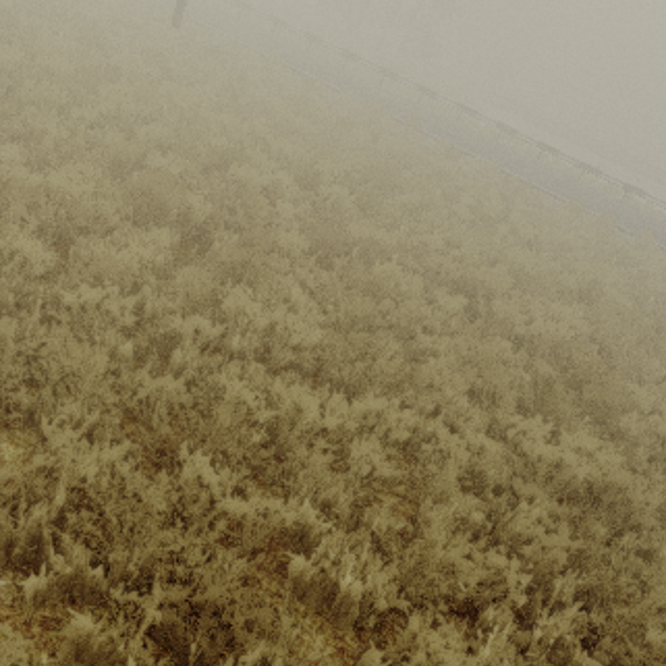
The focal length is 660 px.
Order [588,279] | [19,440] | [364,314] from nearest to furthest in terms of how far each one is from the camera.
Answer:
[19,440] → [364,314] → [588,279]

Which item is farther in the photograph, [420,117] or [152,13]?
[420,117]

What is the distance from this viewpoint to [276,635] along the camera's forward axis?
13.6 ft

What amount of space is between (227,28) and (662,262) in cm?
1831

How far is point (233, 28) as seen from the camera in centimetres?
2609

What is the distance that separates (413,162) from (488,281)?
6.95 metres

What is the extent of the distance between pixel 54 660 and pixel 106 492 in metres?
0.86

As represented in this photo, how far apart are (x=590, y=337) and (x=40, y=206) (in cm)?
844

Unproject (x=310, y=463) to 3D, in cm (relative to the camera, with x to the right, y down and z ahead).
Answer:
(-17, 95, 506)

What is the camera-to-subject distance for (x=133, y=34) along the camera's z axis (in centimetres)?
1676

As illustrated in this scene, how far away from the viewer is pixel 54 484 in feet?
13.5

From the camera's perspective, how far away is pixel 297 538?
479 cm

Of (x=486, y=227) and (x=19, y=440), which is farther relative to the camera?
(x=486, y=227)

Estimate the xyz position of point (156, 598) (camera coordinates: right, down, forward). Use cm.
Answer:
(-92, 136, 358)

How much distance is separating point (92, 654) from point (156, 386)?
2.05 m

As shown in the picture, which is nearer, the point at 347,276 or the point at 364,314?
the point at 364,314

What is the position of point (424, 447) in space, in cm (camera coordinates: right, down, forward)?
(80, 98, 597)

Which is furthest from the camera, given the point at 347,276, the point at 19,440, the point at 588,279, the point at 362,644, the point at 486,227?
the point at 486,227

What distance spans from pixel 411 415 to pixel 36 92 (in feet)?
22.6

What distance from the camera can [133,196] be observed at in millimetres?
7792

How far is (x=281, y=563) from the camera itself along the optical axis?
4.66 m

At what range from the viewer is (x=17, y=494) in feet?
13.4
